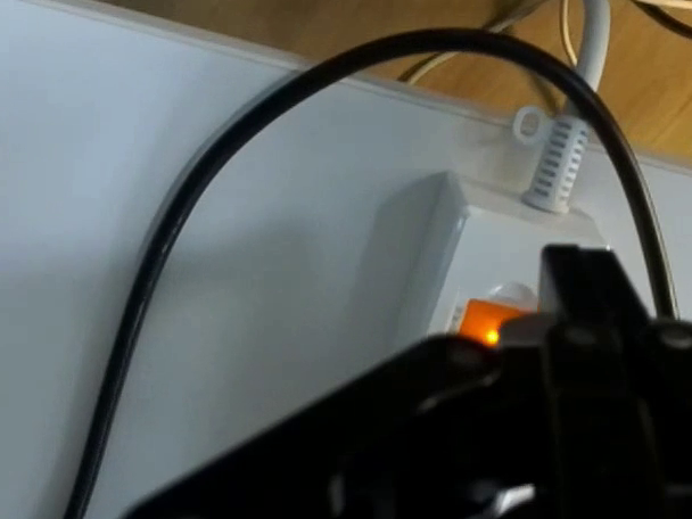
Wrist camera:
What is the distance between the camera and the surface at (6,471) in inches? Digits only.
12.7

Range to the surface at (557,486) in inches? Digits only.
3.4

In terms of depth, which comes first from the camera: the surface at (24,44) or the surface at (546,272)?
surface at (546,272)

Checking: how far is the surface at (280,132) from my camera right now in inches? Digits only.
10.7

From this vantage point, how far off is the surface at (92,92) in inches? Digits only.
10.6

